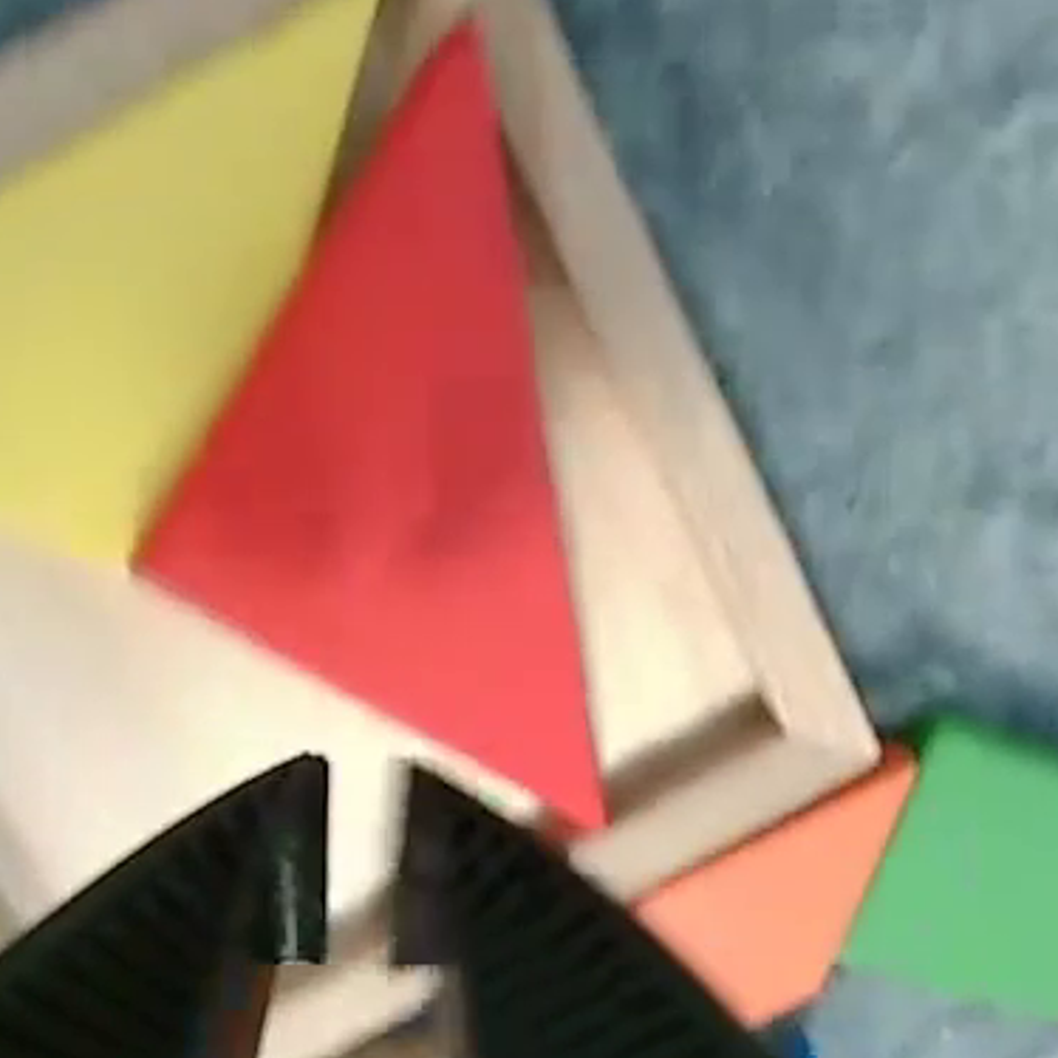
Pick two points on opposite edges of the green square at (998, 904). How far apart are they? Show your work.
Physical span ≈ 3.5 cm
Endpoints: (969, 996), (1049, 751)
Span in the image = √((1049 - 969)² + (996 - 751)²) = 258 px
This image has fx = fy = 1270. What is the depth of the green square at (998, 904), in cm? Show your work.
Depth = focal length · physical span / span in the image = 1270 · 3.5 / 258 = 17.2 cm
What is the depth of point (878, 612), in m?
0.17
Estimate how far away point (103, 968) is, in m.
0.09
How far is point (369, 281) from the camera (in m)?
0.14
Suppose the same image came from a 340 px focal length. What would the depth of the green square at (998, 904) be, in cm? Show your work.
Depth = focal length · physical span / span in the image = 340 · 3.5 / 258 = 4.6 cm
